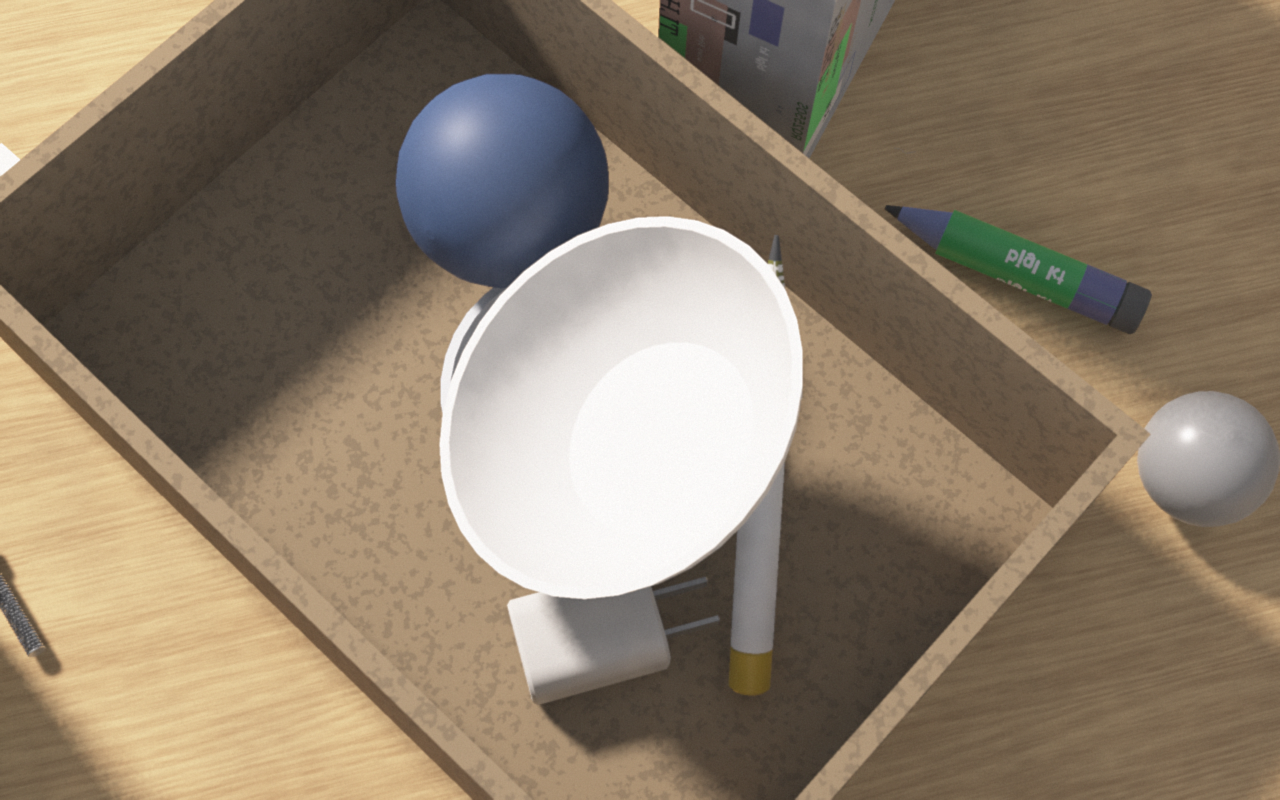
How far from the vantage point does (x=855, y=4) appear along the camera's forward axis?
54.3 centimetres

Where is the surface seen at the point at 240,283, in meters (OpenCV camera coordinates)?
(-0.134, -0.039, 0.583)

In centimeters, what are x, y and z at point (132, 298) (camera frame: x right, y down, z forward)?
(-17.0, -3.4, 58.1)

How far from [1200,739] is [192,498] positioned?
0.313 m

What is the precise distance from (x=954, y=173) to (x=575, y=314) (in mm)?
161

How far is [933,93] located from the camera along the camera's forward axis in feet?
2.028

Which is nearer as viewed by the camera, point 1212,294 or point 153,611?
point 153,611

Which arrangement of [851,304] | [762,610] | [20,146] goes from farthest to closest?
[20,146] → [851,304] → [762,610]

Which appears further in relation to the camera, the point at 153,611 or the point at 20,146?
the point at 20,146

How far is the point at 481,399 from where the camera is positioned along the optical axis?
1.710ft

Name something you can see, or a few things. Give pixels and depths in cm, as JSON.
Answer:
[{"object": "plug", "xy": [594, 639], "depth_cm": 51.9}, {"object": "ball", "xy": [500, 177], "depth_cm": 51.2}]

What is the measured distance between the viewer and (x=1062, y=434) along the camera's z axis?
20.35 inches

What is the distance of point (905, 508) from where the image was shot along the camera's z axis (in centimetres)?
55.9

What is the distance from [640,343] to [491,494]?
0.065m

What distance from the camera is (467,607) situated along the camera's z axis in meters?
0.545

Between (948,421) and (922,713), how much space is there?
0.317 ft

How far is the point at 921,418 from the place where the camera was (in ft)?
1.870

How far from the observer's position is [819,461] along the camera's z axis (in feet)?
1.851
